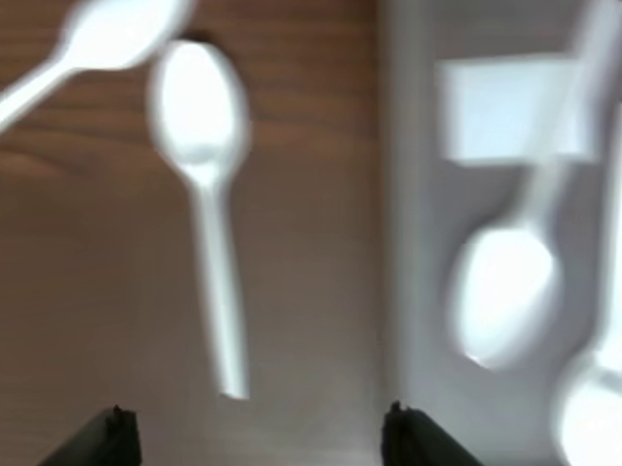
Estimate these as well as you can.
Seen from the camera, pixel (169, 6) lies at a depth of 291mm.
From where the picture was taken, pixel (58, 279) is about 303mm away.
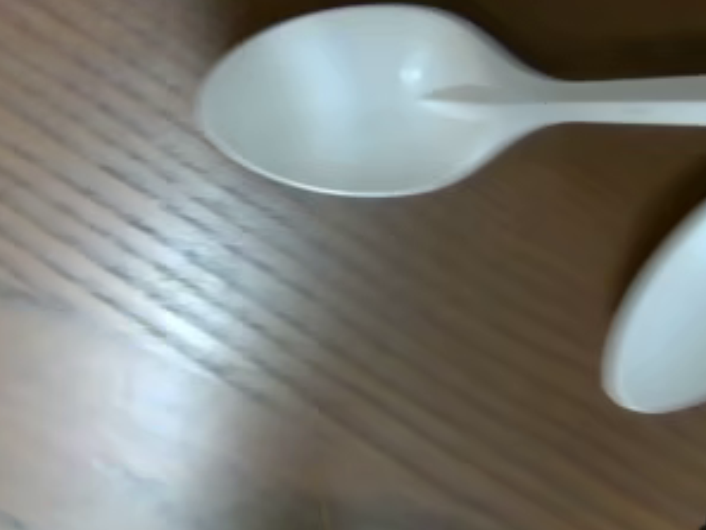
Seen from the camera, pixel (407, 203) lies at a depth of 173mm.
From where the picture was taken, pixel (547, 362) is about 188mm away.
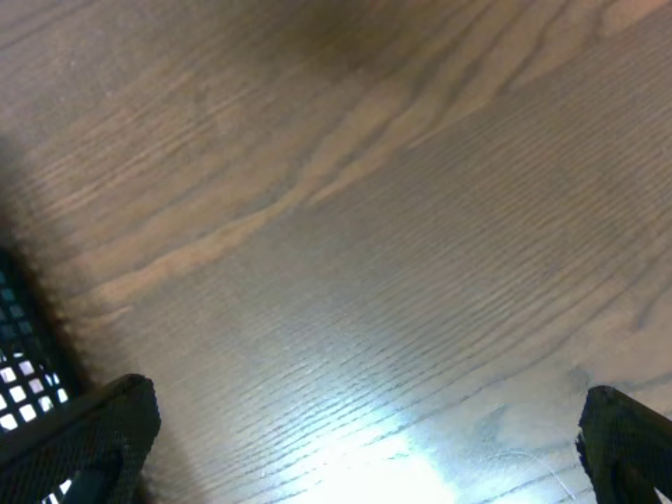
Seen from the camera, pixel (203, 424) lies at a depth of 316mm.
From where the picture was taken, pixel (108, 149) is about 316mm away.
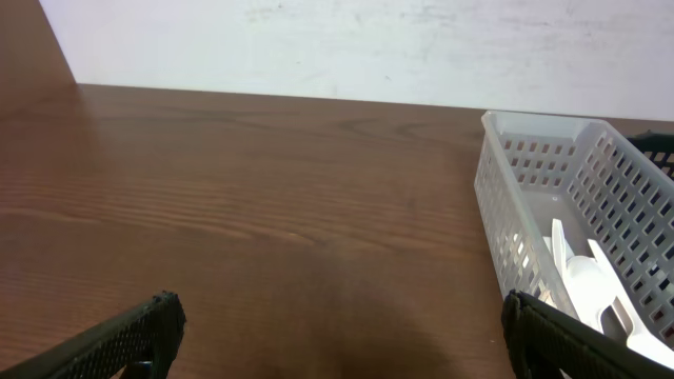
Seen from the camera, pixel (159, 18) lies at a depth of 560mm.
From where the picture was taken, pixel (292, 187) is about 398mm away.
